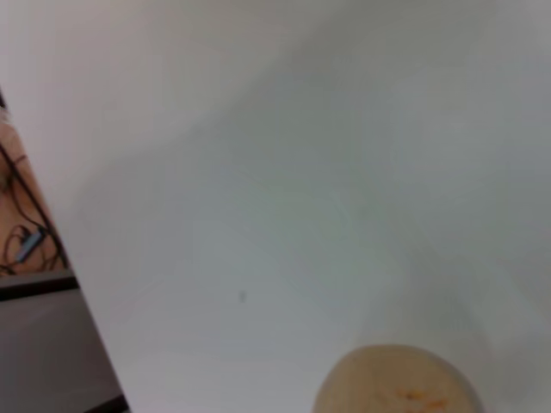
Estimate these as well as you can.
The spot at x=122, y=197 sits 28 centimeters from the camera.
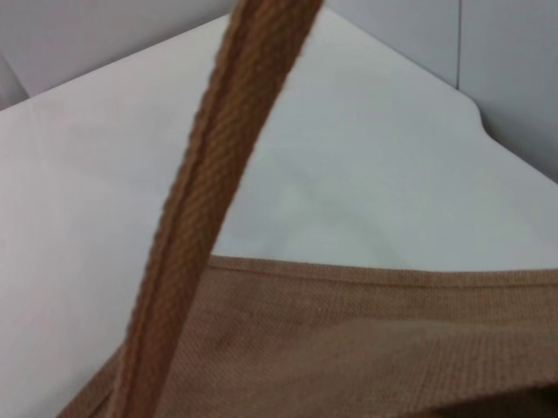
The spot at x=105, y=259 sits 44 centimeters from the camera.
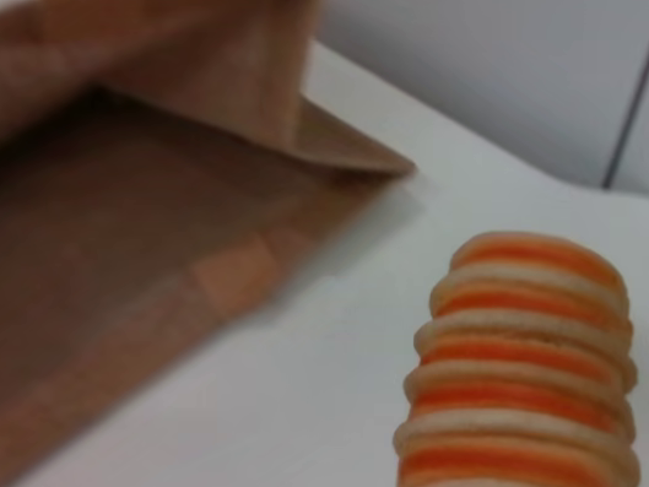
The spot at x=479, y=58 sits 41 centimeters from the camera.
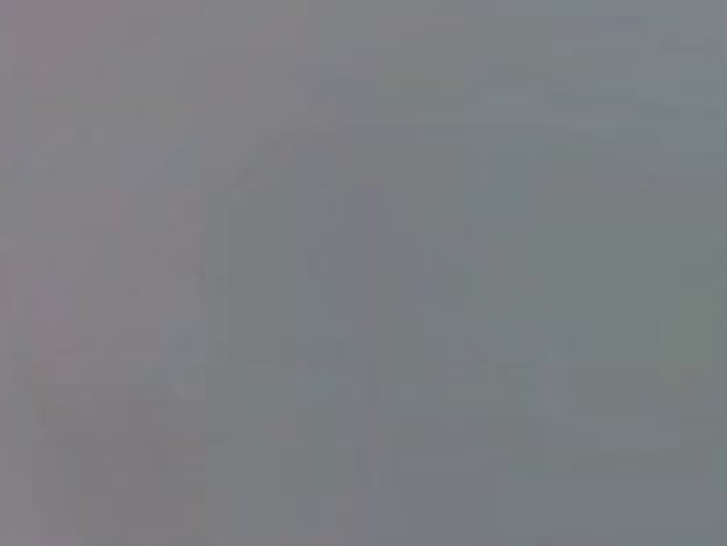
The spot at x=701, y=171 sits 40 centimeters from the camera.
